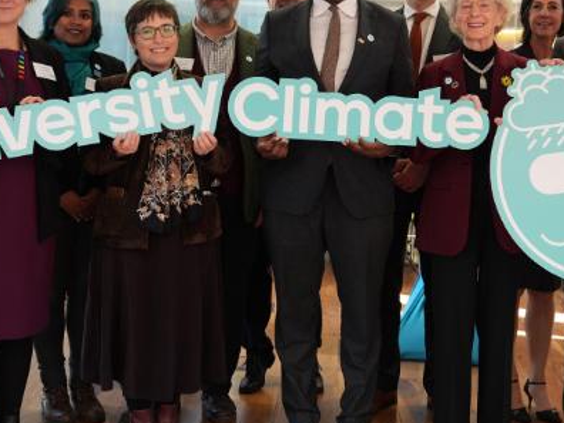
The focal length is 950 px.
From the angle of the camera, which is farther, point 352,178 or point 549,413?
point 549,413

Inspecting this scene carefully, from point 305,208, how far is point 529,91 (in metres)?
0.73

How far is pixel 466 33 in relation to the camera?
278 cm

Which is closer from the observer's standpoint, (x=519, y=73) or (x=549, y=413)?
(x=519, y=73)

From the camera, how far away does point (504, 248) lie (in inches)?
110

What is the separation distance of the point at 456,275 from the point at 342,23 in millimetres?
835

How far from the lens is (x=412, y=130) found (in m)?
2.66

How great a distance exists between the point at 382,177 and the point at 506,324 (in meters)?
0.57

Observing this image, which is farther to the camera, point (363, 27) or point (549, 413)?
point (549, 413)

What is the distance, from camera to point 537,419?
11.2ft

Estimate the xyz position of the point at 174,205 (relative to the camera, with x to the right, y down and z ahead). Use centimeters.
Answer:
(-32, -2, 283)

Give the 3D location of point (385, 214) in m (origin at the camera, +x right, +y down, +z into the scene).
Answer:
(0.31, 0.01, 2.91)

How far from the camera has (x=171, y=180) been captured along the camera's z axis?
284 centimetres

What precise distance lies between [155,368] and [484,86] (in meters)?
1.29

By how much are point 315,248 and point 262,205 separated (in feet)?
0.71

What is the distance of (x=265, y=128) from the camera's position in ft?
8.71

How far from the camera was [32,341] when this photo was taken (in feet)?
9.52

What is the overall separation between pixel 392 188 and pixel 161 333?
0.83 m

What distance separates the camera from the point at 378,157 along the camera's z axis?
2.85 metres

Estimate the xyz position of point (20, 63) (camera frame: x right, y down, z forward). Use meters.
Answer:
(-0.74, -0.42, 2.70)

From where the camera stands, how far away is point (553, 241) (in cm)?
270
